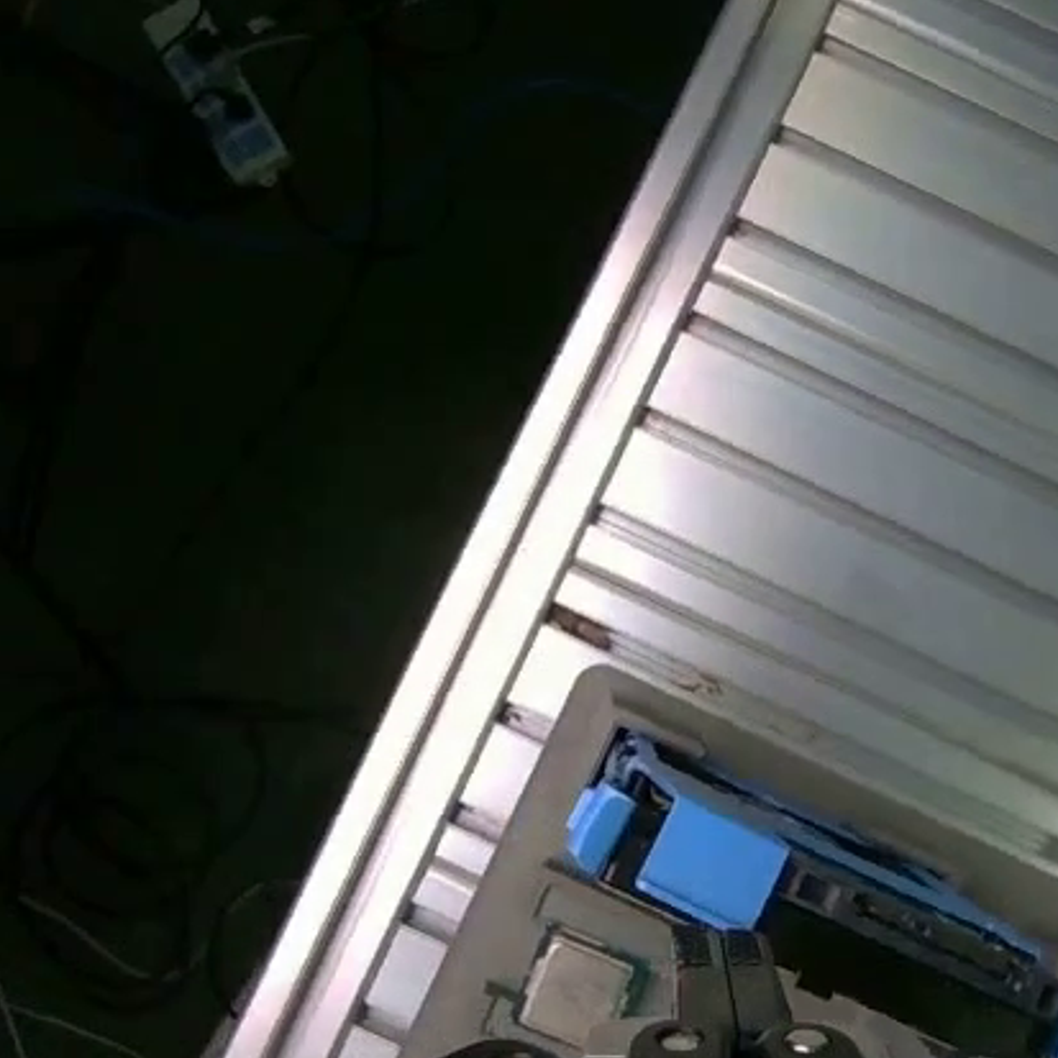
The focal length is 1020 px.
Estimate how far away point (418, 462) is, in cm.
119.8
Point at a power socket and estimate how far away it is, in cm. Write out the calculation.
Position in the image: (193, 49)
Endpoints: (167, 6), (270, 183)
Size in pixels = √((270 - 167)² + (183 - 6)²) = 205 px
True size ≈ 24.2 cm
Distance = focal length × true size / size in pixels = 1020 × 24.2 / 205 = 120.4 cm
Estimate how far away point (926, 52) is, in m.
0.38
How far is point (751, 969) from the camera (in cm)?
14.2
